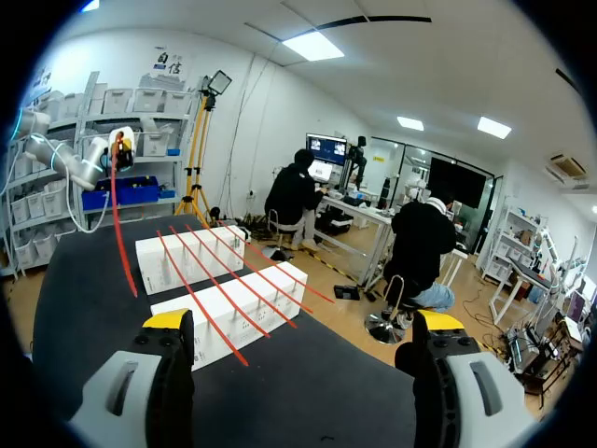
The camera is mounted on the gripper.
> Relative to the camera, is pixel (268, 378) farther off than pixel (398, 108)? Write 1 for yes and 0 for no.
0
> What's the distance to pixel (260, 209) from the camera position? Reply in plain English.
That's 10.8 ft.
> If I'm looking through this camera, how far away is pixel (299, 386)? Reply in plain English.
Estimated at 0.8 ft.
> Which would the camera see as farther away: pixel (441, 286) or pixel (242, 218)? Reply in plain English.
I think pixel (242, 218).
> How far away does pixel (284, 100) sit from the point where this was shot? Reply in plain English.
Around 9.0 ft.
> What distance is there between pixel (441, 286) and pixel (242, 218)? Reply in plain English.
Roughly 9.0 ft.
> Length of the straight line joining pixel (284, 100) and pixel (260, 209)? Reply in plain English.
That's roughly 6.3 ft.
